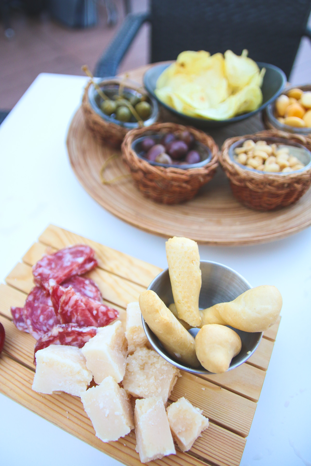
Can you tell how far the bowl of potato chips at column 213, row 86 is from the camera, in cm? About 49.1 cm.
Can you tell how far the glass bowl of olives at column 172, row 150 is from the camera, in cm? About 43.2 cm.
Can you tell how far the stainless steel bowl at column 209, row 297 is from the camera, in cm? About 35.6 cm.
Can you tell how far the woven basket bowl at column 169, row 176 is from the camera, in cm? About 39.5 cm.
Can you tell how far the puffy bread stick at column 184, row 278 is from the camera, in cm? About 31.6 cm.
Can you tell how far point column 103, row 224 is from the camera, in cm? About 44.7 cm.
